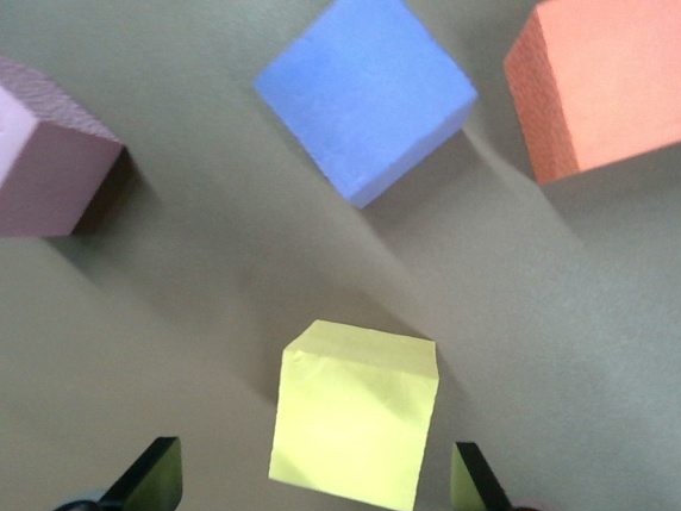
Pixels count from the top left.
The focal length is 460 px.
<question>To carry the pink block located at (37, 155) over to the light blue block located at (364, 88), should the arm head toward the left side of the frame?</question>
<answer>no</answer>
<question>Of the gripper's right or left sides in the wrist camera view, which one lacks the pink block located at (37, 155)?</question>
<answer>right</answer>
